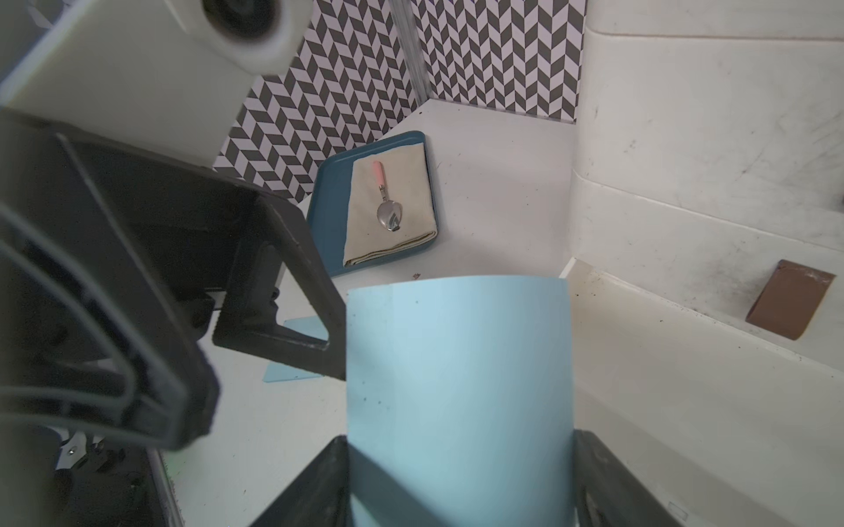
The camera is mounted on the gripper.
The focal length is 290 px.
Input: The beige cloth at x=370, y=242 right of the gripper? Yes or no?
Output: no
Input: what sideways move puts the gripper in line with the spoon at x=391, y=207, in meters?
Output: left by 0.083m
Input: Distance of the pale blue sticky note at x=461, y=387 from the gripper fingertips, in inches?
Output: 1.2in
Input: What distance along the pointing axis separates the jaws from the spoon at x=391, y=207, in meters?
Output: 0.392m
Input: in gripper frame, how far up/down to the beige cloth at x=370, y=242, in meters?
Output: down by 0.063m
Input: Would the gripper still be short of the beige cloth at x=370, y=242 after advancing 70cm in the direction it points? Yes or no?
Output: no
